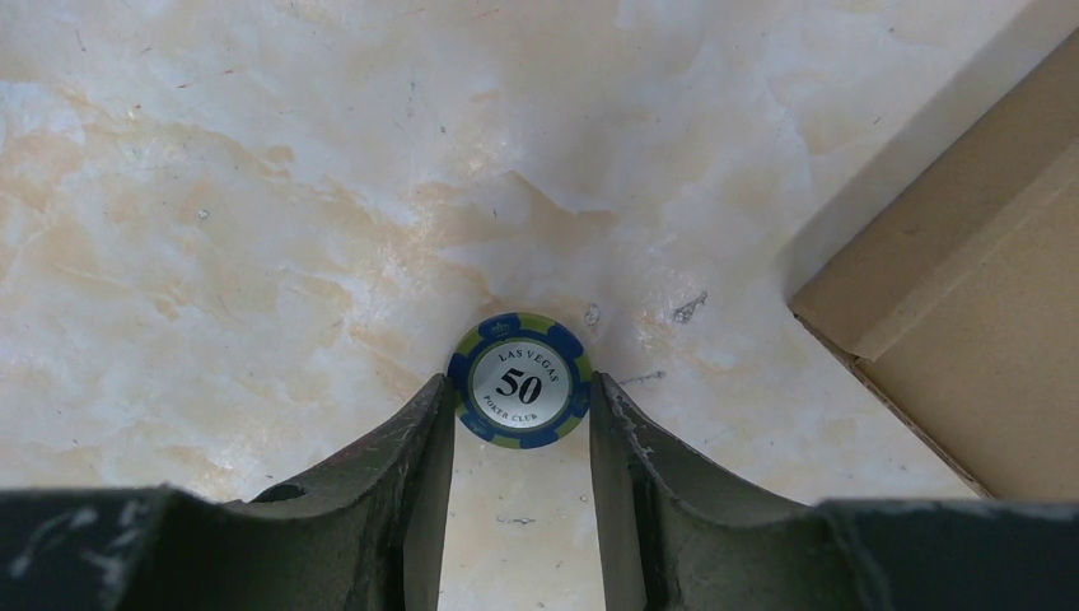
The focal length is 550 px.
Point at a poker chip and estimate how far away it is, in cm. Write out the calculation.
Pixel: (518, 362)
Opposite edges: (519, 313), (519, 448)
Apparent span = 448 - 313 = 135 px
Actual span ≈ 3.8 cm
Depth = focal length * actual span / apparent span = 550 * 3.8 / 135 = 15.5 cm
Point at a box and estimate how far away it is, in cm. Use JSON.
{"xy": [946, 363], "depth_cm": 14.8}
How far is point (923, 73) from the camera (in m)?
0.125
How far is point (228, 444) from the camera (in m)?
0.159
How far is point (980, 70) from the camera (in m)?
0.125
